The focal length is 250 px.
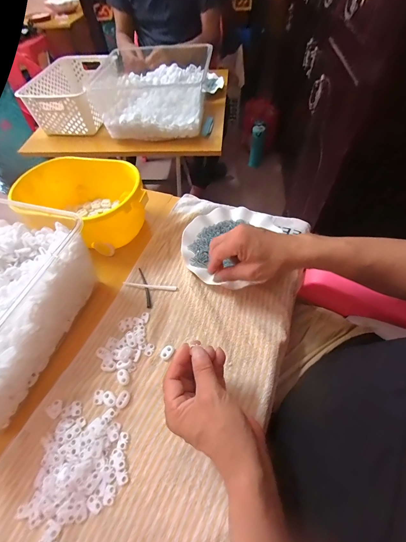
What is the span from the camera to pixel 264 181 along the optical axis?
151.6 centimetres

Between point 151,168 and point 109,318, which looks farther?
point 151,168

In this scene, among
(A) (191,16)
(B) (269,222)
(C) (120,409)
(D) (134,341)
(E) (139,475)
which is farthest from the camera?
(A) (191,16)

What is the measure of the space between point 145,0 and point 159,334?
1.375 meters

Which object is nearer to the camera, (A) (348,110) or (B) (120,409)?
(B) (120,409)

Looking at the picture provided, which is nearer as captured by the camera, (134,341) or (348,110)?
(134,341)

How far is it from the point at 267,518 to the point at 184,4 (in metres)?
1.573

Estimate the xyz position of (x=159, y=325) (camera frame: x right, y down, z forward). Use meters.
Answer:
(-0.070, 0.087, 0.400)

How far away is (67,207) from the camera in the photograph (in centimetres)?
58.1

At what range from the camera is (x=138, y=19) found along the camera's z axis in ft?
3.701

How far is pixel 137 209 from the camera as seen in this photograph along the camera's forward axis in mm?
447

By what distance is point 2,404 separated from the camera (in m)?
0.303

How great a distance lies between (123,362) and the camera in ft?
1.182

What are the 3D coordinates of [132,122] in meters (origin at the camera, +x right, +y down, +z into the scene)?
(-0.189, -0.395, 0.684)

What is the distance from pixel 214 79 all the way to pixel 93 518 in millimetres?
1153

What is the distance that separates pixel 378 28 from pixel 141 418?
108.6 centimetres

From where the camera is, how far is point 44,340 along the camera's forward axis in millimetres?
344

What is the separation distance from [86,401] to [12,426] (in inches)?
4.15

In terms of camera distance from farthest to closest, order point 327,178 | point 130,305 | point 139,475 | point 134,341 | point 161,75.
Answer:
point 327,178, point 161,75, point 130,305, point 134,341, point 139,475

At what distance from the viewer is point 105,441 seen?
30.7cm

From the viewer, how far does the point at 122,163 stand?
489mm

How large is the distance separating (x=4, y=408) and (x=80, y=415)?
0.088 metres

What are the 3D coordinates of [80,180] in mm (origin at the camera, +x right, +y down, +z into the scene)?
(-265, -194, 548)
